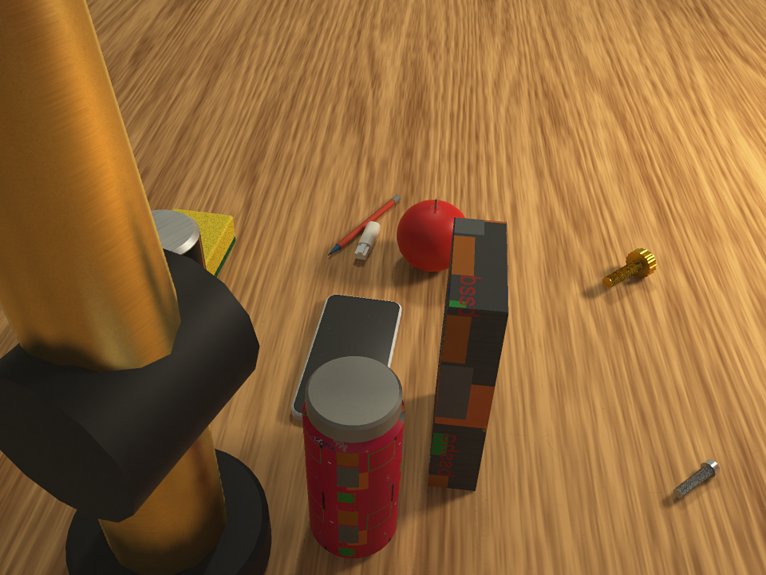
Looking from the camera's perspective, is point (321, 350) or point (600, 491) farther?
point (321, 350)

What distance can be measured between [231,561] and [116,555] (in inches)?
2.77

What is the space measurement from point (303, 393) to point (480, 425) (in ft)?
0.553

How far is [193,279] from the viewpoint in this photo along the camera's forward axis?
38.7 centimetres

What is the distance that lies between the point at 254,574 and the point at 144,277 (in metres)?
0.236

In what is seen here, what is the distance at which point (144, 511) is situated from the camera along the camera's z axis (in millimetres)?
409

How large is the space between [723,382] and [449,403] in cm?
29.0

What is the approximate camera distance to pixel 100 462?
1.104ft

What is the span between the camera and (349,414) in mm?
419

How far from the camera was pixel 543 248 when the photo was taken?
2.528ft

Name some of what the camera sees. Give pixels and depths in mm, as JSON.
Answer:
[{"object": "pen", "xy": [364, 224], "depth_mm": 783}, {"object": "jar", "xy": [353, 454], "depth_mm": 423}]

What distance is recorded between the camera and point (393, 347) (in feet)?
2.124

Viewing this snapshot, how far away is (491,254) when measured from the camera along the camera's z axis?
47.0cm

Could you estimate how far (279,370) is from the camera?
0.632 meters

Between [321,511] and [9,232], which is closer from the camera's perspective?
[9,232]

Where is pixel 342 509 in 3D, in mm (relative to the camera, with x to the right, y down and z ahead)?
(-25, 138, 461)

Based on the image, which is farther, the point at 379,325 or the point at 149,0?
the point at 149,0

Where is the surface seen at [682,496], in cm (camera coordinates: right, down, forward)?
(21.9, 15.2, 54.1)
